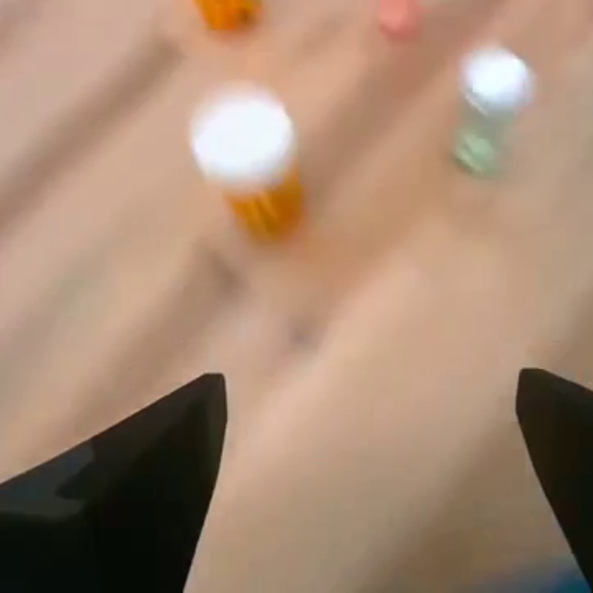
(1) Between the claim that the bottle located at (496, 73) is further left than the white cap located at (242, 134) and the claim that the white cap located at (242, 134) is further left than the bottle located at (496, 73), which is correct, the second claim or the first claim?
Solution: The second claim.
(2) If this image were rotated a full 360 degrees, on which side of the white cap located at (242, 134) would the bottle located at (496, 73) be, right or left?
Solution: Right.
